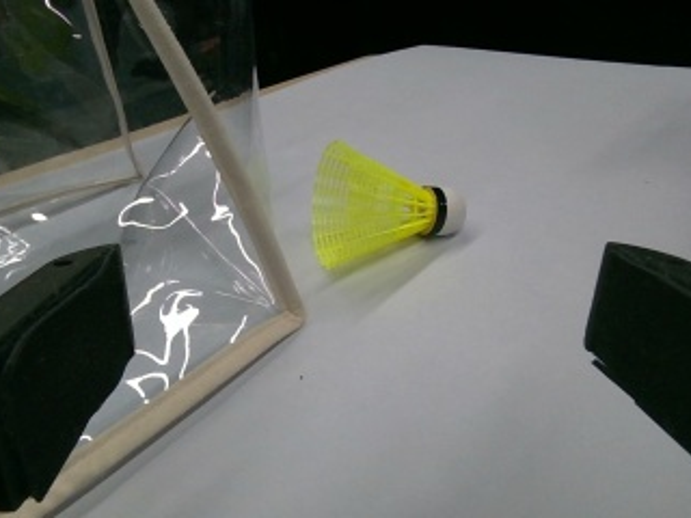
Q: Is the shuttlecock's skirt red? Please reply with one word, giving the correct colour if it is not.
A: Yellow
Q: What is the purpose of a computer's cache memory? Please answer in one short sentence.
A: Cache memory stores frequently used data so that the processor can access it quickly.
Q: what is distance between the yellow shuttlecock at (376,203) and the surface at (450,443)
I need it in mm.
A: Around 122 millimeters.
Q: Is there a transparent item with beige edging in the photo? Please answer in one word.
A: Yes
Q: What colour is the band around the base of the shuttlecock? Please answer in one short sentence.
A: The band around the base is black.
